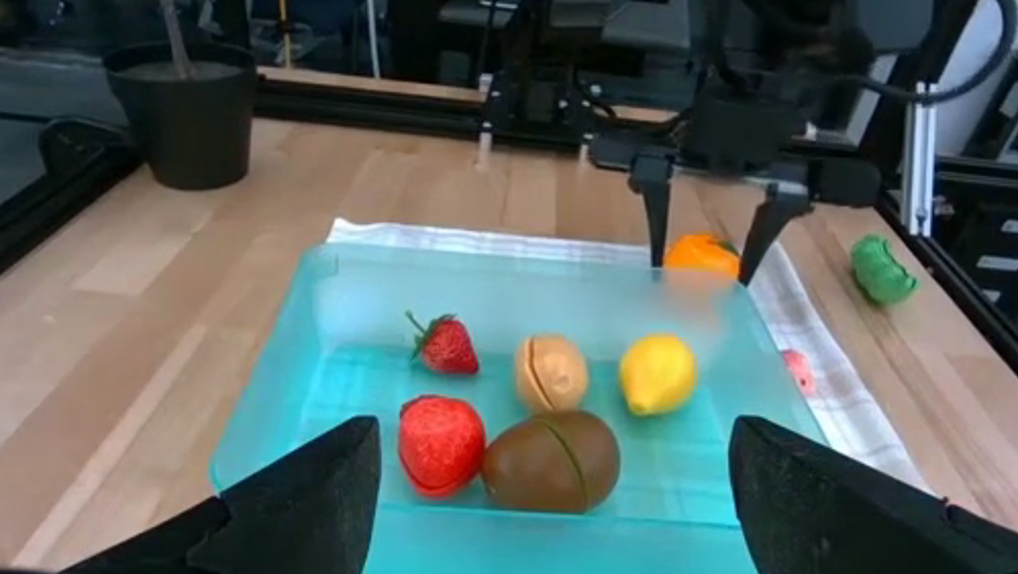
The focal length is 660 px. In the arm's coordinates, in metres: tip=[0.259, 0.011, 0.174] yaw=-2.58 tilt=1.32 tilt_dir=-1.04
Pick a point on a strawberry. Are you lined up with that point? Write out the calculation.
Strawberry: at (443, 344)
Going straight down, the gripper lands: below the picture
Gap right in the picture ≈ -0.020 m
Gap up in the picture ≈ 0.237 m
Picture right, in the arm's axes = (cos(yaw), sin(yaw)) = (cos(-2.58), sin(-2.58)) = (-0.846, -0.533)
Picture up, in the arm's axes = (-sin(yaw), cos(yaw)) = (0.533, -0.846)
Move = gap right × picture right + gap up × picture up = -0.020 × (-0.846, -0.533) + 0.237 × (0.533, -0.846) = (0.143, -0.190) m
New position = tip + move = (0.259, 0.011) + (0.143, -0.190) = (0.402, -0.179) m
Length of the move = √(0.143² + (-0.190)²) = 0.238 m
Lined up (within 0.02 m)? 0.238 ≥ 0.02, so no
